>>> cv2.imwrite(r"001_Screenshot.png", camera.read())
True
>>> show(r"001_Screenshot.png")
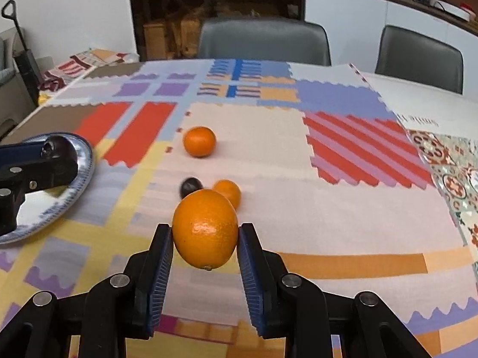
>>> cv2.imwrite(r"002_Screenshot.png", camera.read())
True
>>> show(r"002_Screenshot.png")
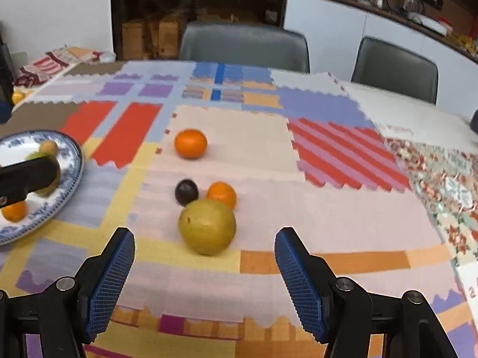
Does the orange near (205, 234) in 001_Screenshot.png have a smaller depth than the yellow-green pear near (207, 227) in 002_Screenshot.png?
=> yes
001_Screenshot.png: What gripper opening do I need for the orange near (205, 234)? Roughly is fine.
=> 3 cm
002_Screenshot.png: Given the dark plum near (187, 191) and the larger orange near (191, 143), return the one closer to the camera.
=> the dark plum
